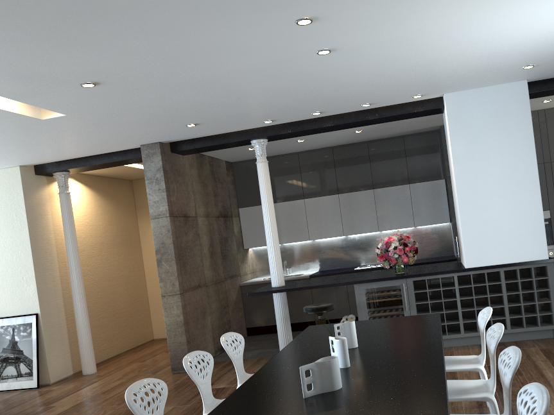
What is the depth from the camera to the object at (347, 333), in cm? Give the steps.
Edges: (346, 315), (348, 348)
Actual size parallel to the image plane ≈ 23.2 cm
Apparent size = √((348 − 346)² + (348 − 315)²) = 33 px
Focal length ≈ 570 px
Distance = focal length × actual size / apparent size = 570 × 23.2 / 33 = 400.7 cm
